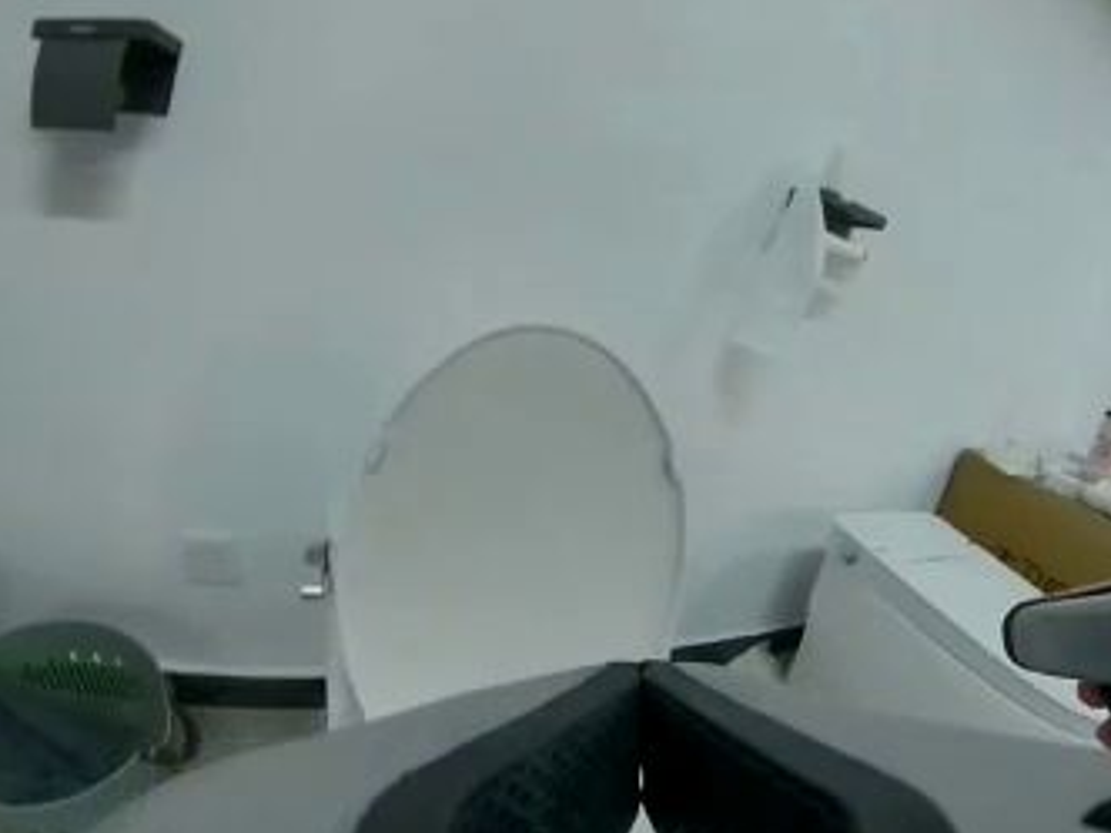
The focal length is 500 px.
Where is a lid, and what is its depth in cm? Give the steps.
Position in the image: (510, 536)
Opposite edges: (335, 545), (673, 474)
Size in the image = sqrt((673 - 335)**2 + (545 - 474)**2) = 345 px
Real size ~ 33.7 cm
Distance = focal length * real size / size in the image = 500 * 33.7 / 345 = 48.8 cm
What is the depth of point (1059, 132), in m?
1.12
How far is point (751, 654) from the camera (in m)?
1.27
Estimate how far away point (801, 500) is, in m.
1.14
